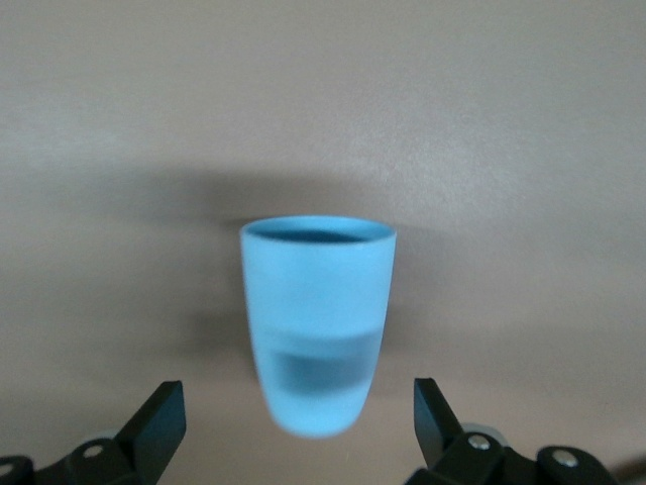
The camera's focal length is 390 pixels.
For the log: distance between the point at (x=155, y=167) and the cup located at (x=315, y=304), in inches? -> Around 5.4 inches.
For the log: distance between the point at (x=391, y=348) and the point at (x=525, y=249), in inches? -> Around 4.0 inches.
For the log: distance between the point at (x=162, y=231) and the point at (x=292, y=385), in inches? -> Around 4.9 inches.
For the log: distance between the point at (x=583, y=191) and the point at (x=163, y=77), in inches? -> Around 10.0 inches.
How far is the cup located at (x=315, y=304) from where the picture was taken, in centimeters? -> Around 17.1 centimeters.
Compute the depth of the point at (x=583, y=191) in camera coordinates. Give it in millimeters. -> Around 225 millimeters.
